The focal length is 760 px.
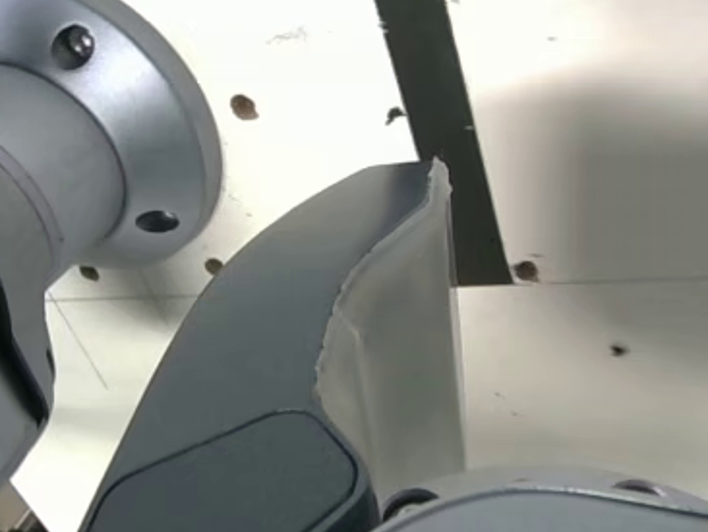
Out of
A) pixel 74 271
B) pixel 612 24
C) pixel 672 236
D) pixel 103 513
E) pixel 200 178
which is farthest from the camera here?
pixel 74 271

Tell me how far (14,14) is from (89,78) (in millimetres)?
28

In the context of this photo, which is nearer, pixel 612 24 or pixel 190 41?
pixel 612 24

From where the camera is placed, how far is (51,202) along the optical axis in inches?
8.44

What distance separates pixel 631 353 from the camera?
24.6cm

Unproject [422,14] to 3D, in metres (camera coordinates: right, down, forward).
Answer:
(0.019, -0.069, 0.202)

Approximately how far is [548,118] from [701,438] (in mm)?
134

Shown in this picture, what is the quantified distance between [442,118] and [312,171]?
4.9 centimetres

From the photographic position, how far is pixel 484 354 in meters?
0.268

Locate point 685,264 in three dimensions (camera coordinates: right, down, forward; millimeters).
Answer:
(101, -1, 220)

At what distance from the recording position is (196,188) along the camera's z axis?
250 mm

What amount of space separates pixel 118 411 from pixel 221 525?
1.021 ft

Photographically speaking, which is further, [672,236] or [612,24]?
[672,236]

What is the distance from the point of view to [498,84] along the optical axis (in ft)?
0.678

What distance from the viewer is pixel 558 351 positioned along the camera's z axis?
0.256 metres

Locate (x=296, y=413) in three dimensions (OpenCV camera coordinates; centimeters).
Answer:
(-0.5, 1.4, 7.6)

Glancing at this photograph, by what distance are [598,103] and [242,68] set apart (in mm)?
106

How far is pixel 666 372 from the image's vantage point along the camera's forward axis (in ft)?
0.808

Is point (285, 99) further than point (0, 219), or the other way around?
point (285, 99)

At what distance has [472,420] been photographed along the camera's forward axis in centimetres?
29.0

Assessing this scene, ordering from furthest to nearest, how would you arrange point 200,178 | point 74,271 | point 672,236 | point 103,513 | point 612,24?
point 74,271
point 200,178
point 672,236
point 612,24
point 103,513

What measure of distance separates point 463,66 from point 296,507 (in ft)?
0.535

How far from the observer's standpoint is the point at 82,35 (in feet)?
0.751
